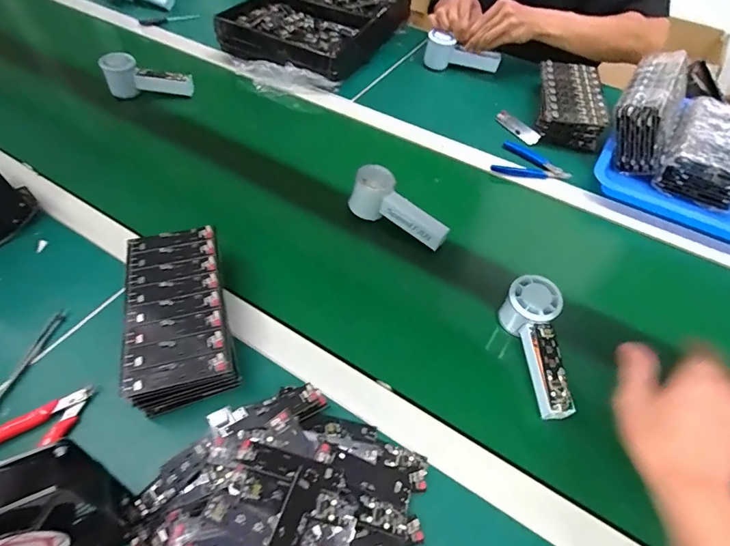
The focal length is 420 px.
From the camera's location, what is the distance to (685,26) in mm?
1796

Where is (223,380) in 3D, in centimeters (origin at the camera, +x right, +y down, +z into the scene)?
(-14.2, 10.8, 42.1)

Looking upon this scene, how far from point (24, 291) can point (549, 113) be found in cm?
81.8

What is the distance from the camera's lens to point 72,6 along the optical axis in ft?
3.98

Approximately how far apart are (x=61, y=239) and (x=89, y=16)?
3.369ft

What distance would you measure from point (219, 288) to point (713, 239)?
70.2 cm

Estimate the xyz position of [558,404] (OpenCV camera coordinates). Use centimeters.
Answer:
(19.1, 13.0, 41.5)

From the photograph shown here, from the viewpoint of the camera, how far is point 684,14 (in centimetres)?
193.5

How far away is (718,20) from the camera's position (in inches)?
74.06

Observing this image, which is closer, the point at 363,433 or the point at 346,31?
the point at 363,433

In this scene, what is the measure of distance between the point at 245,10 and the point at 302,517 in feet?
3.21

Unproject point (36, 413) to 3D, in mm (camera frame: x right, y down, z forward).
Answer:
(-328, 140, 418)

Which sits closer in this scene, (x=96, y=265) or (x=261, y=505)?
(x=261, y=505)

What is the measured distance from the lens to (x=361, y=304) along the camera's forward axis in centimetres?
74.8

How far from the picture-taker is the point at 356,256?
0.69m

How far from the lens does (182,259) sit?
48.4cm

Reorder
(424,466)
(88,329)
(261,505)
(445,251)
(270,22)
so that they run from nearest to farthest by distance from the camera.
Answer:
(261,505)
(424,466)
(88,329)
(445,251)
(270,22)

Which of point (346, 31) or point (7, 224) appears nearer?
point (7, 224)

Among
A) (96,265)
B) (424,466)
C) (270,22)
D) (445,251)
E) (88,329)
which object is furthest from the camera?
(270,22)

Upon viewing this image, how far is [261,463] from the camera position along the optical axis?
14.07 inches

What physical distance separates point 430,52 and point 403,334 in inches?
22.86

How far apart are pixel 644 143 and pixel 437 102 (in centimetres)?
41.1

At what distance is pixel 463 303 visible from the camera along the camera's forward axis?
0.77 meters
